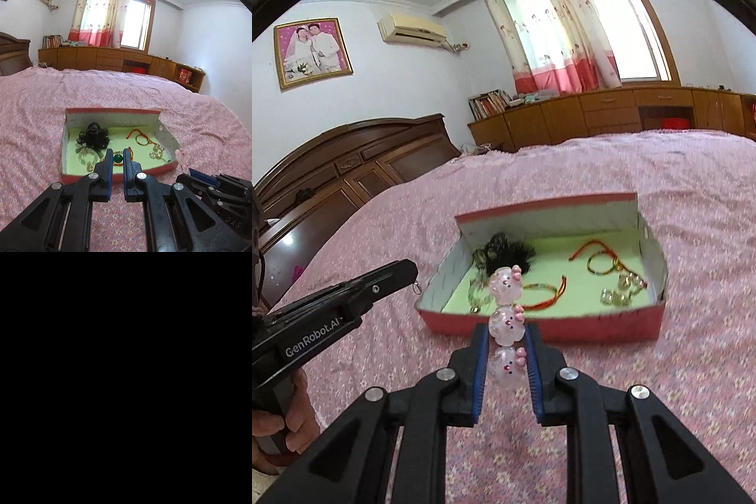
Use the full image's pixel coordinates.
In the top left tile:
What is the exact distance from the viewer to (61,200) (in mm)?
55

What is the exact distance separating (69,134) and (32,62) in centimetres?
173.5

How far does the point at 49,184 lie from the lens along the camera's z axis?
0.591 ft

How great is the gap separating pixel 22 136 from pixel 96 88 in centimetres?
41.5

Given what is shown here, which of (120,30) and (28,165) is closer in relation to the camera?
(28,165)

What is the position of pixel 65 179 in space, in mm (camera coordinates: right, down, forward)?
(-106, 96, 177)

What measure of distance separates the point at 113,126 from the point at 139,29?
111.15 inches

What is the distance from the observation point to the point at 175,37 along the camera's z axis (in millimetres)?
2252

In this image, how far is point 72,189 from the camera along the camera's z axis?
65 mm

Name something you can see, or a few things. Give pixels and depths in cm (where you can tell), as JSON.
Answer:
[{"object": "red box", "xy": [118, 178], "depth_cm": 21.5}, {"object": "black hair clip", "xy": [93, 135], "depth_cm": 28.3}, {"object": "clear bead bracelet", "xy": [88, 157]}, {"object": "pink flowered bedspread", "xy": [22, 116], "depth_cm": 31.2}, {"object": "green bead", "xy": [118, 158], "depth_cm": 11.8}, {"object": "multicoloured cord bracelet", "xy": [141, 140]}]

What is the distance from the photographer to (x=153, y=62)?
7.054ft

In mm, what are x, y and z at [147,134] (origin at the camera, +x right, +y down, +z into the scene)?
(70, 27, 378)

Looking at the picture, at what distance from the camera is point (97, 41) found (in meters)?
1.893

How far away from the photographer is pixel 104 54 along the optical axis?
186.9cm

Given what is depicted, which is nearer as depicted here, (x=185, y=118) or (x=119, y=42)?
(x=185, y=118)

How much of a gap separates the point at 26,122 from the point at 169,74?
2.450 metres

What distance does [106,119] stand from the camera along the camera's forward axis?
0.318 meters

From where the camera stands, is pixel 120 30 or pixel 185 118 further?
pixel 120 30
